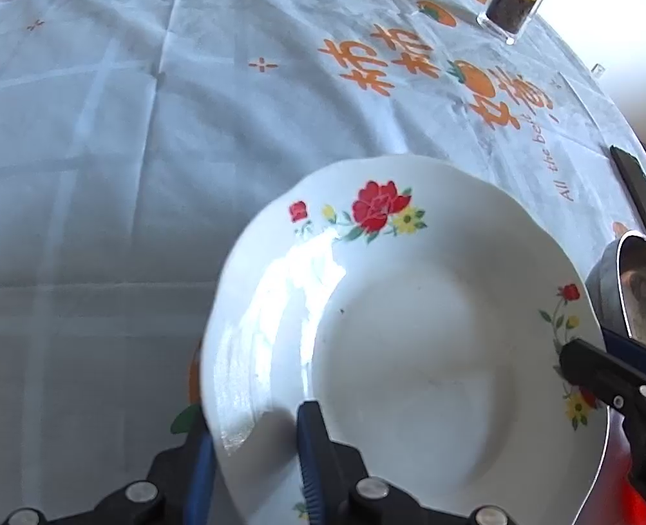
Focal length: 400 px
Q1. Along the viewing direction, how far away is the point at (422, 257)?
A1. Around 17.1cm.

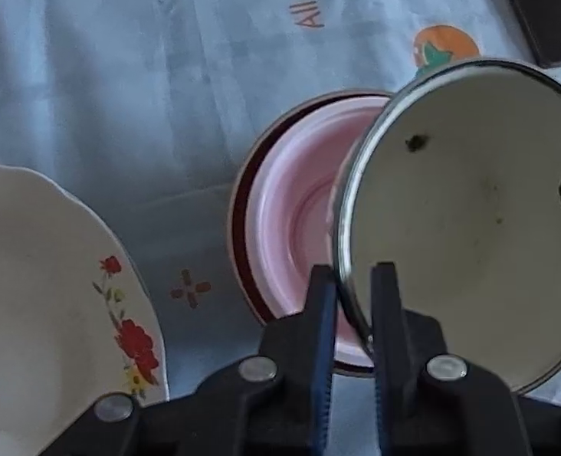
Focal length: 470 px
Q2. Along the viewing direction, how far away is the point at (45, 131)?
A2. Around 24.1cm.

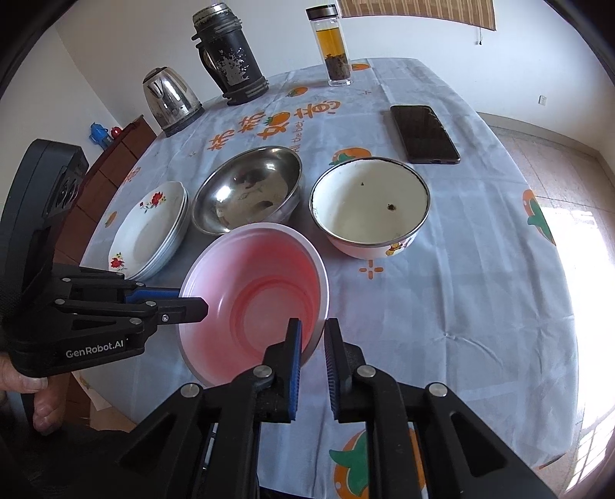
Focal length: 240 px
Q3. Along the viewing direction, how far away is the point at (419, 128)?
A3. Around 28.3cm.

